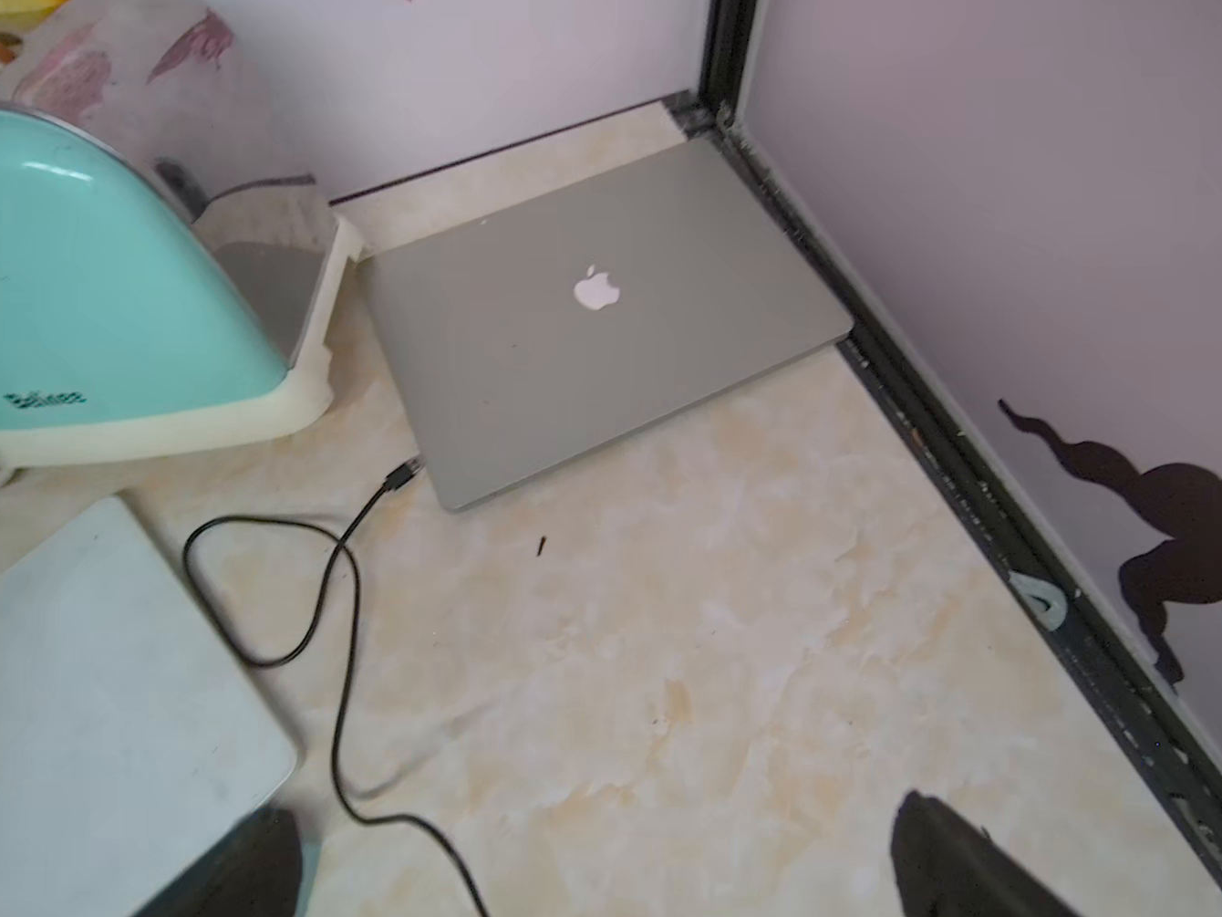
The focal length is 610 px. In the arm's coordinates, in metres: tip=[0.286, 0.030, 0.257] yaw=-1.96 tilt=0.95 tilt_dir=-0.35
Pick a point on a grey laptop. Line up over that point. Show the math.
Grey laptop: at (570, 317)
Going straight down, the gripper lands at: (626, 845)
Gap right in the image ≈ -0.038 m
Gap up in the image ≈ 0.322 m
Image right, in the arm's axes = (cos(yaw), sin(yaw)) = (cos(-1.96), sin(-1.96)) = (-0.379, -0.925)
Image up, in the arm's axes = (-sin(yaw), cos(yaw)) = (0.925, -0.379)
Move = gap right * image right + gap up * image up = -0.038 * (-0.379, -0.925) + 0.322 * (0.925, -0.379) = (0.312, -0.087) m
Target = tip + move = (0.286, 0.030) + (0.312, -0.087) = (0.598, -0.057) m
Length of the move = sqrt(0.312^2 + (-0.087)^2) = 0.324 m
Lined up already (within 0.02 m)? 0.324 >= 0.02, so no
